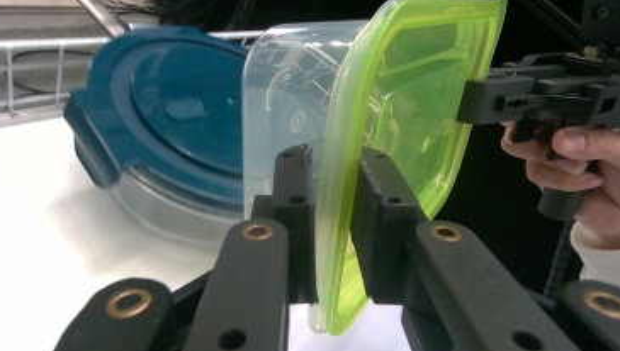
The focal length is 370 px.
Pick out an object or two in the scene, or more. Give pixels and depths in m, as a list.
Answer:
- blue-lidded container (169,126): 0.185 m

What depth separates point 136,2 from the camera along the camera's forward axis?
6.016 ft

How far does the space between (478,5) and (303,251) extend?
15.3 cm

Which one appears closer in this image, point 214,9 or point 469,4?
point 469,4

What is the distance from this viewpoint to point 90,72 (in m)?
0.181

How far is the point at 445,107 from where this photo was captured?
20.2 cm

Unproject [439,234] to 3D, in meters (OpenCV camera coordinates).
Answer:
(0.027, 0.012, 0.077)

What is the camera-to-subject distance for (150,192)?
0.547ft

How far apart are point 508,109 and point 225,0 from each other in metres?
1.588

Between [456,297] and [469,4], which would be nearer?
[456,297]

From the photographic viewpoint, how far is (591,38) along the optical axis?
235 millimetres

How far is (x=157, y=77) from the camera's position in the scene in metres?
0.205

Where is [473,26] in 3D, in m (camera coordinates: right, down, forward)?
(0.082, -0.075, 0.187)

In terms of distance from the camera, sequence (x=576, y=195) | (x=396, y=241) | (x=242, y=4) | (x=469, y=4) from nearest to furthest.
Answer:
(x=396, y=241) → (x=469, y=4) → (x=576, y=195) → (x=242, y=4)

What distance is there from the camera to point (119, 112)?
175mm

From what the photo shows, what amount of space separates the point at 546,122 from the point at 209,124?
0.215m

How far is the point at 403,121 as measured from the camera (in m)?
0.191

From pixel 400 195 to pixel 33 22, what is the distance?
1866mm
